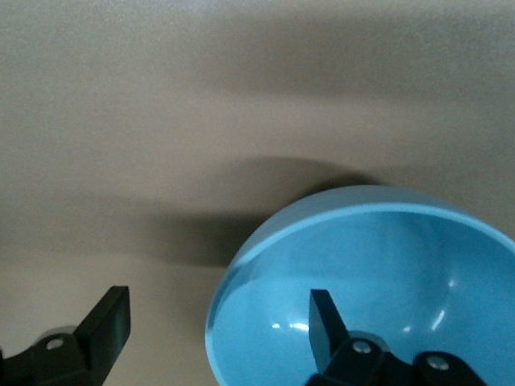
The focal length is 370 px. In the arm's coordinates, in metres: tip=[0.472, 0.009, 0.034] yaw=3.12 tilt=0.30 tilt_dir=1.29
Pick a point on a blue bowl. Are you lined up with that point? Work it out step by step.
Blue bowl: at (394, 303)
Where the gripper would land: (219, 314)
Offset right in the image ≈ 0.087 m
Offset up in the image ≈ -0.019 m, ignoring height (the point only appears above the landing spot because of the viewpoint)
Image right, in the arm's axes = (cos(yaw), sin(yaw)) = (cos(3.12), sin(3.12)) = (-1.000, 0.022)
Image up, in the arm's axes = (-sin(yaw), cos(yaw)) = (-0.022, -1.000)
Move = offset right × image right + offset up × image up = 0.087 × (-1.000, 0.022) + (-0.019) × (-0.022, -1.000) = (-0.087, 0.021) m
Target = tip + move = (0.472, 0.009) + (-0.087, 0.021) = (0.385, 0.030) m
Length of the move = √((-0.087)² + 0.021²) = 0.089 m
Lined up (within 0.02 m)? 0.089 ≥ 0.02, so no
